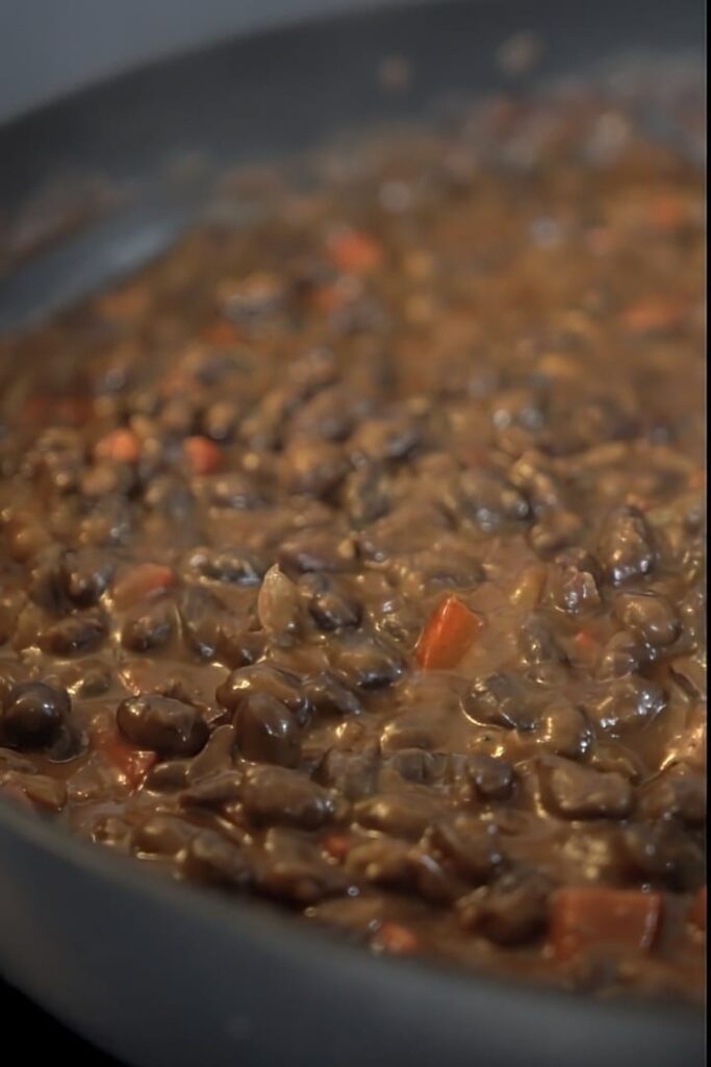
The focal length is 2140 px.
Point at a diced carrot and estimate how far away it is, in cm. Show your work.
Pixel: (604, 920)
Edge pixels: (551, 923), (661, 915)
Size in the image = sqrt((661 - 551)**2 + (923 - 915)**2) = 110 px
True size ~ 1.3 cm
Depth = focal length * true size / size in the image = 2140 * 1.3 / 110 = 25.3 cm
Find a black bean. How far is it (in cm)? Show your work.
Pixel: (289, 799)
Edge pixels: (245, 787), (346, 813)
Size in the image = sqrt((346 - 245)**2 + (813 - 787)**2) = 104 px
True size ~ 1.3 cm
Depth = focal length * true size / size in the image = 2140 * 1.3 / 104 = 26.8 cm
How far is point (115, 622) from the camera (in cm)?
30.5
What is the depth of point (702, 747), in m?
0.279
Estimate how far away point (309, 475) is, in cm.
33.2
